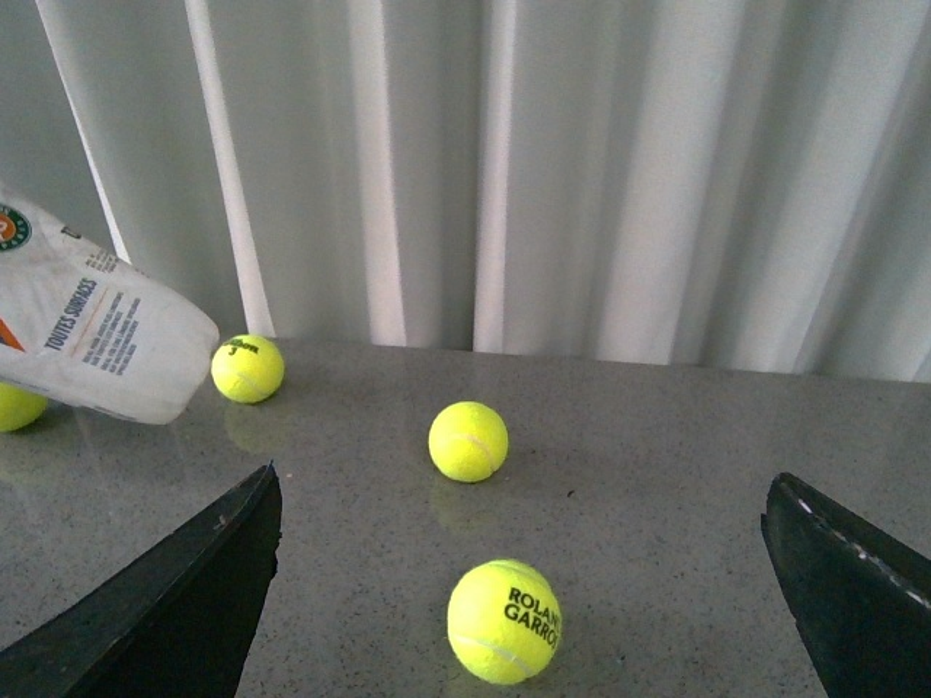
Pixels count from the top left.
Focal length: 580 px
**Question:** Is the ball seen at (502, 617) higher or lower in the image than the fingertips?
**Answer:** lower

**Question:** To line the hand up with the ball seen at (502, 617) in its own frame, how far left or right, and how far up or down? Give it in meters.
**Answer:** 0.011 to the right, 0.207 down

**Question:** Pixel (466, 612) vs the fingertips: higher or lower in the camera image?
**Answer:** lower

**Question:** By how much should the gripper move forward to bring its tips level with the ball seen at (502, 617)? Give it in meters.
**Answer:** 0.122

